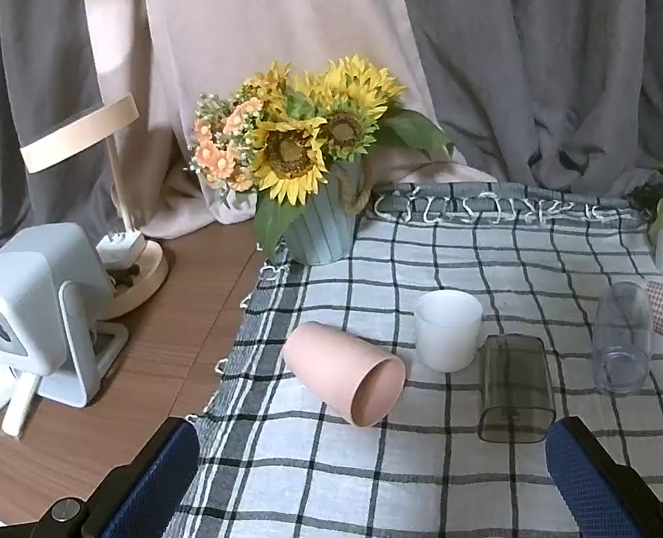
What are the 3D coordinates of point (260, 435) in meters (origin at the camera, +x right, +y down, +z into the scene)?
(-0.071, 0.160, 0.385)

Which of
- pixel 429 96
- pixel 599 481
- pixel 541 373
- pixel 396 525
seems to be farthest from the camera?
pixel 429 96

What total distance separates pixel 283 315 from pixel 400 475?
0.256 metres

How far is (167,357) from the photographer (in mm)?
500

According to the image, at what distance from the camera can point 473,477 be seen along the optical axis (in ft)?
1.042

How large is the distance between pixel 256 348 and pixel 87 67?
0.637 m

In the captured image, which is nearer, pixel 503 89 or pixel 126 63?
pixel 503 89

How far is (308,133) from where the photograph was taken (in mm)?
415

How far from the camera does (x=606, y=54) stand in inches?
16.92

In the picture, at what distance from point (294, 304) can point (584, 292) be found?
38.2cm

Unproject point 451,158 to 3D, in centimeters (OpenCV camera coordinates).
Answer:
(19.7, -18.9, 67.6)

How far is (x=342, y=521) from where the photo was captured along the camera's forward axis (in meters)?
0.304

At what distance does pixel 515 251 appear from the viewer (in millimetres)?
572

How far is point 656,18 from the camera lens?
0.409 m

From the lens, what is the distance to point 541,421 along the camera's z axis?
0.347 meters

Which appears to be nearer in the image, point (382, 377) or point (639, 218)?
point (382, 377)

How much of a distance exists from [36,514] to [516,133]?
0.797m

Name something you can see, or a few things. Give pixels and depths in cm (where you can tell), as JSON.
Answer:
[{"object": "pink cup", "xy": [347, 374], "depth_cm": 35.4}, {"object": "checked cloth", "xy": [412, 508], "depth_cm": 30.4}, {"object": "smoky square cup", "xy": [515, 398], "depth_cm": 37.4}, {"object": "white projector", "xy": [33, 308], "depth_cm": 36.3}, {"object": "clear cup", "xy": [622, 337]}, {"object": "white cup", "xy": [448, 329], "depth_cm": 37.9}]
